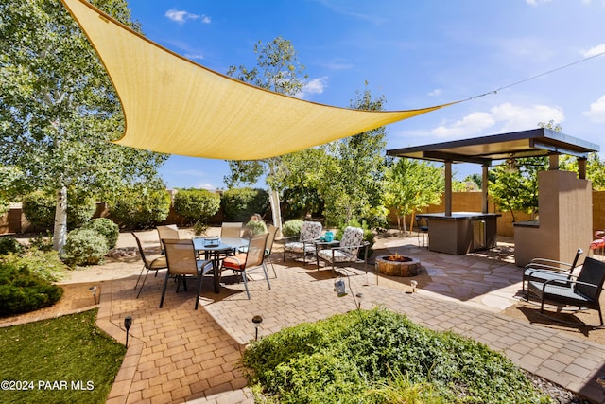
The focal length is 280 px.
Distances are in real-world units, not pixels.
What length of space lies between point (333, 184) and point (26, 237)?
1192 centimetres

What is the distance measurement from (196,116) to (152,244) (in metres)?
8.07

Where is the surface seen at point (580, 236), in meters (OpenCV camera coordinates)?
(6.30, 0.77, 6.43)

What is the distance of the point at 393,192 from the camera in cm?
1109

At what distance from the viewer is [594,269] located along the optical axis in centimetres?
362

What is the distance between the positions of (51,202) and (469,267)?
13657mm

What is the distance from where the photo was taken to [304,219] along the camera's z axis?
15.3 metres

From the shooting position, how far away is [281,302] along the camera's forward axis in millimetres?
4176

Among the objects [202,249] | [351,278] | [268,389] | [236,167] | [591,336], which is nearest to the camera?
[268,389]

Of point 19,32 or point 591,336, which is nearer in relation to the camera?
point 591,336

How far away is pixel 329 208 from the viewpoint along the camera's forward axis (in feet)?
28.0

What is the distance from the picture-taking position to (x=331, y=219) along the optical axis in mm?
8766

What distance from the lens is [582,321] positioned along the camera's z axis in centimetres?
365

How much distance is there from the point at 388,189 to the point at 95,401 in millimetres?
9261

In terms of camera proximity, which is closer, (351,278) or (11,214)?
(351,278)

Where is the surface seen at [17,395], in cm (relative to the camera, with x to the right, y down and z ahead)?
(-225, 152, 224)

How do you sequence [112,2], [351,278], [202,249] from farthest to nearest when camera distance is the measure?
[112,2] → [351,278] → [202,249]

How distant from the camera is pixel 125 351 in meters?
2.88

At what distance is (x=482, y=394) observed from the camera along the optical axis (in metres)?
2.12

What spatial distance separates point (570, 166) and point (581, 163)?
1.89m

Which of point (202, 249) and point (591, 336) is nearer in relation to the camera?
point (591, 336)

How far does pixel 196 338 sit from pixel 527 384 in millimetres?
3089

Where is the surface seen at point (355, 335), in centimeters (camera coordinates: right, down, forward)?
(52, 129, 275)
